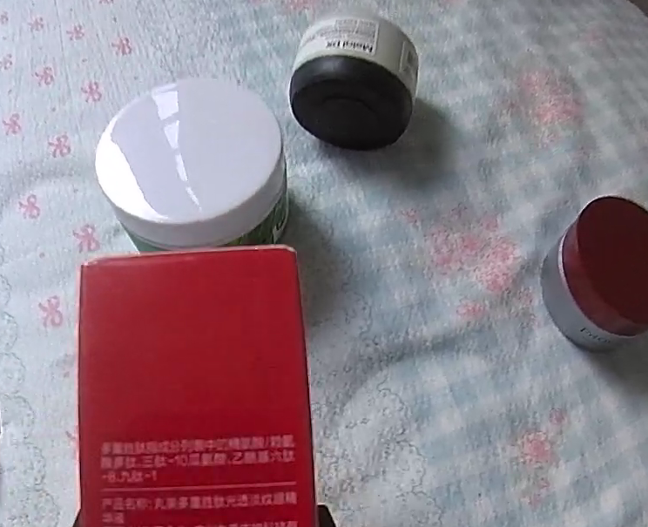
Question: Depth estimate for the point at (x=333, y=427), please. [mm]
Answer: 192

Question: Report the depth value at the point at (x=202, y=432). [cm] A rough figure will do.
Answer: 8

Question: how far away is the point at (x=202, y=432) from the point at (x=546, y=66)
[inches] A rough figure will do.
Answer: 11

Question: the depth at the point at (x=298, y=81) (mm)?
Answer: 218

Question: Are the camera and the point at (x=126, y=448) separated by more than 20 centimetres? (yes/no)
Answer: no

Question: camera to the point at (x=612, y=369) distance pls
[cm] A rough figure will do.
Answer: 20

